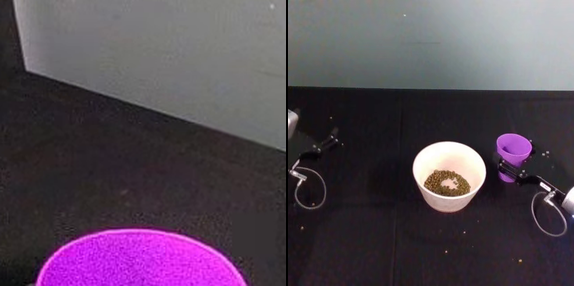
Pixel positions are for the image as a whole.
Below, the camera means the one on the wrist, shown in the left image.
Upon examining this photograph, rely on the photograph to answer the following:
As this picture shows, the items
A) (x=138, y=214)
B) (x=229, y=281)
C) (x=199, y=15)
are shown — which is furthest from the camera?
(x=199, y=15)

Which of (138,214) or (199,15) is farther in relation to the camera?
(199,15)

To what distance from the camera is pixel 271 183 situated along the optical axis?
15.11 inches

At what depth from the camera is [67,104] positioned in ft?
1.63

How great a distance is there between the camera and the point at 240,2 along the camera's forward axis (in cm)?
73.0

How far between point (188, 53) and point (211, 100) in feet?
0.26

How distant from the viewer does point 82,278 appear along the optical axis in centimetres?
15.9

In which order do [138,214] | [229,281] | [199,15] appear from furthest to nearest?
[199,15] → [138,214] → [229,281]

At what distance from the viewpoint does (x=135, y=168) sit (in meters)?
0.40

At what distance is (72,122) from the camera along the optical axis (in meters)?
0.47

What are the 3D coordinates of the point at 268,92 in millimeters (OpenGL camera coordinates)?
(169, 70, -754)

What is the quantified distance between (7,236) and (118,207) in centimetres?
7.4

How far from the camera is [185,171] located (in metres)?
0.40

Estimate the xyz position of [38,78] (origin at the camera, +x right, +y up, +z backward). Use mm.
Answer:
(-108, 67, -555)

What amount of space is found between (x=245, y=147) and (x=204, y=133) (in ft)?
0.12

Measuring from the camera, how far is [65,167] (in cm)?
40.2

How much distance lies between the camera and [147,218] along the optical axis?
13.76 inches

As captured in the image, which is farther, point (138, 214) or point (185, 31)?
point (185, 31)

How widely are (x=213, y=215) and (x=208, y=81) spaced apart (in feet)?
1.57

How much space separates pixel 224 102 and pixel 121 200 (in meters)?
0.47

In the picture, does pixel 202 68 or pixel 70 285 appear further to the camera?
pixel 202 68

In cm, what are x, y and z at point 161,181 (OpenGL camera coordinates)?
(1.2, -2.6, -38.7)

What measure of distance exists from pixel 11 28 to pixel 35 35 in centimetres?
11.1
